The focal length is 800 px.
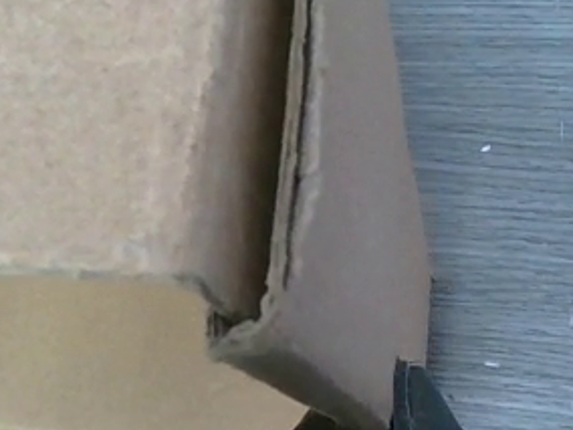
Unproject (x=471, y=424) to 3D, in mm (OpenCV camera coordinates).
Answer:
(55, 62, 228)

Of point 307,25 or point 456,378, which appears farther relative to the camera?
point 456,378

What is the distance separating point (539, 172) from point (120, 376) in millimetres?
149

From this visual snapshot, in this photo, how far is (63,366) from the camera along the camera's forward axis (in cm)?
27.2

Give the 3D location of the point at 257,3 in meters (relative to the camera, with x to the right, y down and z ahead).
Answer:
(-0.003, -0.021, 0.083)

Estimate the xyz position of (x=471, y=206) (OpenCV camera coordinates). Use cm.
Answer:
(5.5, -0.2, 23.4)

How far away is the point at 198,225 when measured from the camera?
2.79 inches

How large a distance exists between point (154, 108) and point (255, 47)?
0.048 ft

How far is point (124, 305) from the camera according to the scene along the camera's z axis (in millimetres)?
265

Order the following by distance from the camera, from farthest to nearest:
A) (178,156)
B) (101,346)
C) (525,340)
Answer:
(101,346), (525,340), (178,156)

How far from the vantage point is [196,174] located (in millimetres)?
71

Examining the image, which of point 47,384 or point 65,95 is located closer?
point 65,95

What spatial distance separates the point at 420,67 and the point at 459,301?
72 millimetres

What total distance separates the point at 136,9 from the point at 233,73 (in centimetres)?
1.1

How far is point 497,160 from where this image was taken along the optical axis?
0.232 metres

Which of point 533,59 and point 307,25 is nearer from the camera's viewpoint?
point 307,25

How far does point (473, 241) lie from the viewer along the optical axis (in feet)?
0.763

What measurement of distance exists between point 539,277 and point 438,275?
30 mm

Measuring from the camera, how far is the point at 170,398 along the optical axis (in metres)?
0.258

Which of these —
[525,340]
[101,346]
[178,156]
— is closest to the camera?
[178,156]

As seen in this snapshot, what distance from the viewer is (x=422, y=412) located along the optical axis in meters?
0.110

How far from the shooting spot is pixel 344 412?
0.106 m
